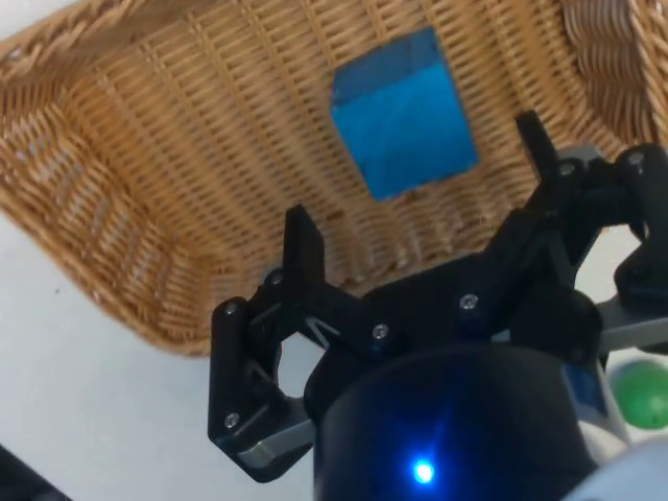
What distance is point (342, 190) from the camera at?
34.6 centimeters

What distance is point (433, 122) from the camera at?
26.1 centimeters

Farther one, point (211, 140) or point (625, 353)?
point (625, 353)

Point (433, 122) to point (631, 141), how far?
9.6 centimeters

camera distance: point (21, 46) less than point (576, 95)? Return a boolean.
true

